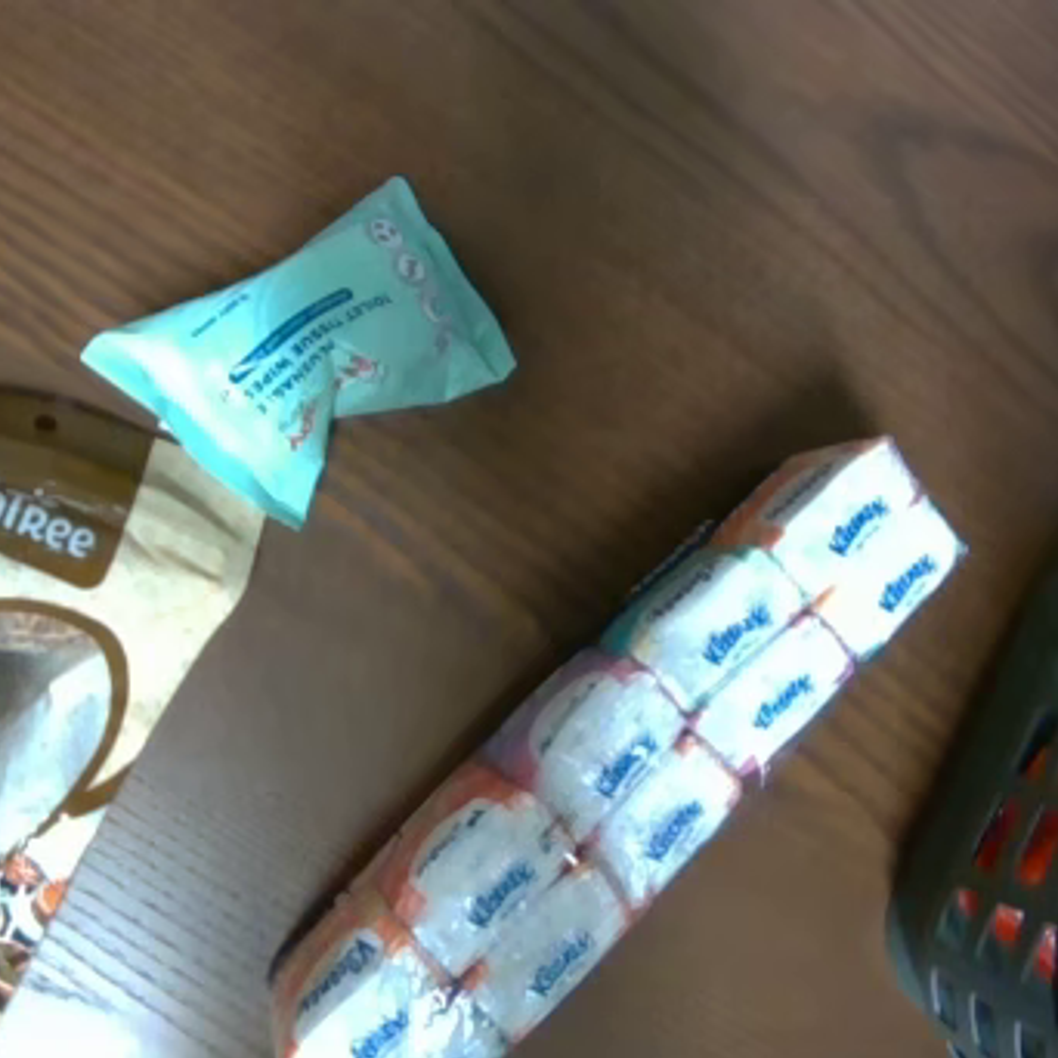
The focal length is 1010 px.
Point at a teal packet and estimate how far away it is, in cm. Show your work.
Position in the image: (351, 335)
Edge pixels: (181, 442), (456, 263)
Size in the image = sqrt((456 - 181)^2 + (442 - 263)^2) = 328 px
Real size ≈ 11.6 cm
Depth = focal length * real size / size in the image = 1010 * 11.6 / 328 = 35.7 cm
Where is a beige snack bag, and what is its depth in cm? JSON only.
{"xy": [35, 539], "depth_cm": 31.1}
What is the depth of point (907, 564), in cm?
31.9
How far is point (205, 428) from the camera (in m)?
0.321
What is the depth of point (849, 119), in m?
0.405
